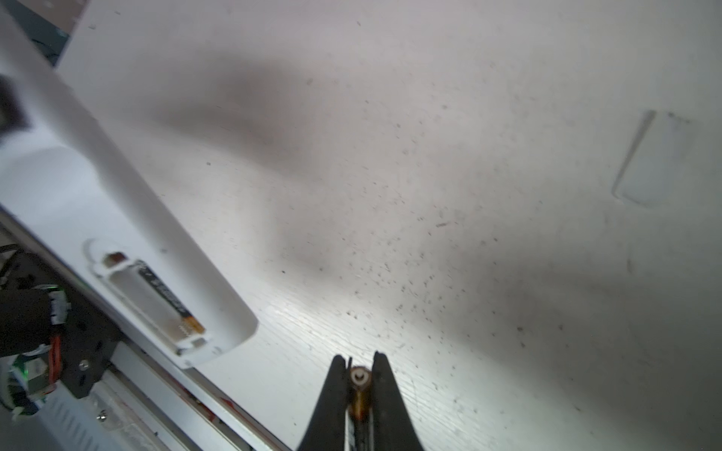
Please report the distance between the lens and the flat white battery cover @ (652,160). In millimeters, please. 174 mm
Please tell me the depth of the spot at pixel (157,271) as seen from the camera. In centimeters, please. 11.9 cm
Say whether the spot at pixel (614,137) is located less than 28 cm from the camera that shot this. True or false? true
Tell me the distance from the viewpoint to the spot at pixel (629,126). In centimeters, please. 18.1 cm
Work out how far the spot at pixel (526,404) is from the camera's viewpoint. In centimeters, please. 17.0 cm
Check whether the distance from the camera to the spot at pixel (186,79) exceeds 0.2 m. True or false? true
